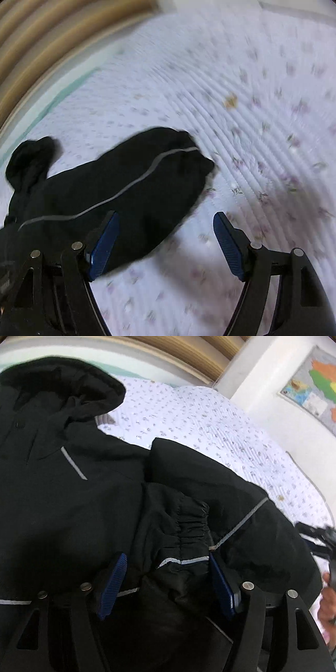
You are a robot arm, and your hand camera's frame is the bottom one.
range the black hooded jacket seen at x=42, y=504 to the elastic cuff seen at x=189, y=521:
13.4cm
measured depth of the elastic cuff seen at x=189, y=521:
12.8cm
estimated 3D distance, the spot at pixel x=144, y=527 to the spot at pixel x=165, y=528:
1.8cm
